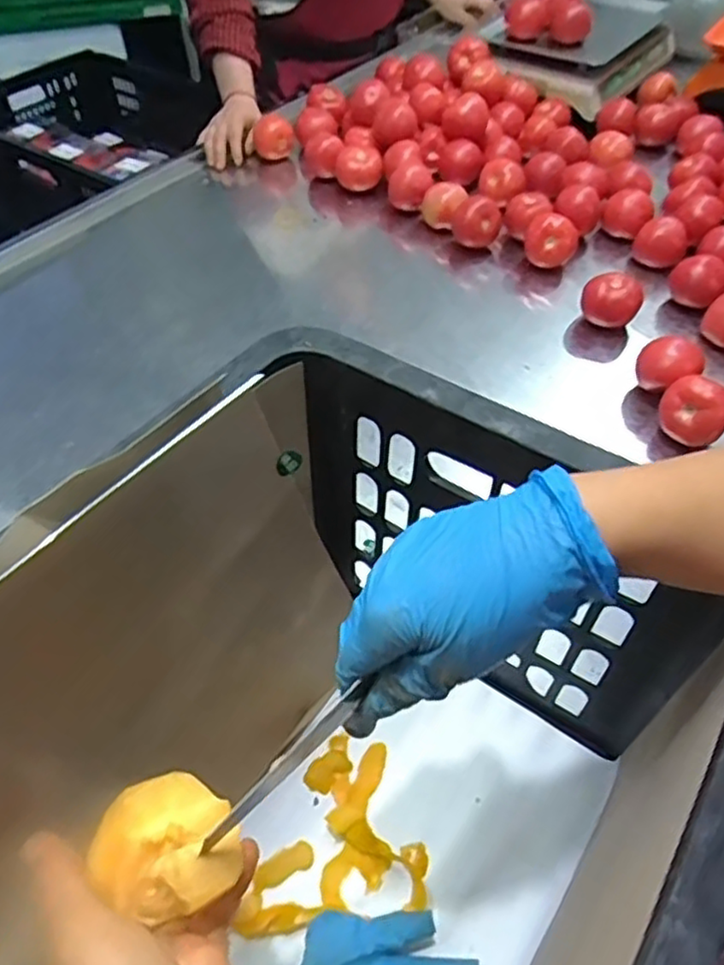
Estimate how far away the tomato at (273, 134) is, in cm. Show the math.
Edge pixels: (273, 112), (273, 162)
Actual size ≈ 8.1 cm
Size in the image = 162 - 112 = 50 px
Focal length ≈ 680 px
Depth = focal length * actual size / size in the image = 680 * 8.1 / 50 = 110.2 cm
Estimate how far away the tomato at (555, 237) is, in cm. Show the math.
Edge pixels: (552, 211), (552, 270)
Actual size ≈ 7.7 cm
Size in the image = 270 - 211 = 59 px
Depth = focal length * actual size / size in the image = 680 * 7.7 / 59 = 88.7 cm
